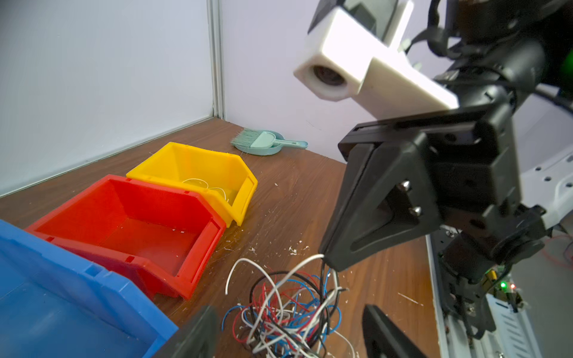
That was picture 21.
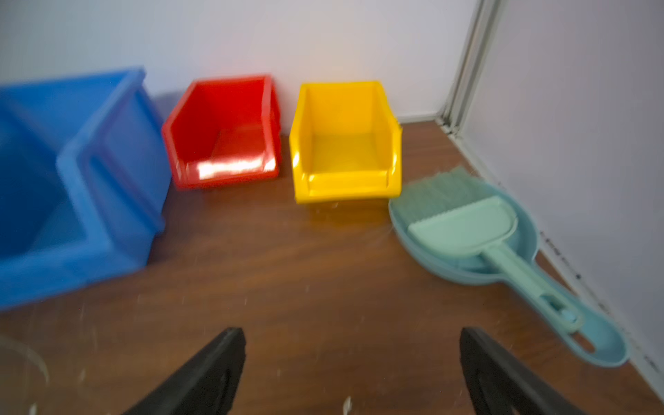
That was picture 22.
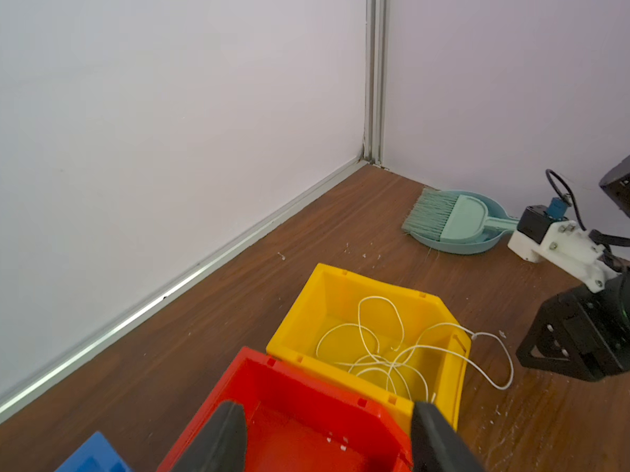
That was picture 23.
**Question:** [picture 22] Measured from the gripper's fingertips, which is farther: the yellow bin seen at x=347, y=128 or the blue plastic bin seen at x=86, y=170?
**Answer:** The yellow bin.

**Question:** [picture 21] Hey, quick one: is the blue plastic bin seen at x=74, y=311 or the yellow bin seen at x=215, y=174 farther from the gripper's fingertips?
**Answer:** The yellow bin.

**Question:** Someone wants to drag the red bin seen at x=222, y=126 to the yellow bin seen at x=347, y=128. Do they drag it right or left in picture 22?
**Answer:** Right.

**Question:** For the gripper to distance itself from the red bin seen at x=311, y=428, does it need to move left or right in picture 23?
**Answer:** Right.

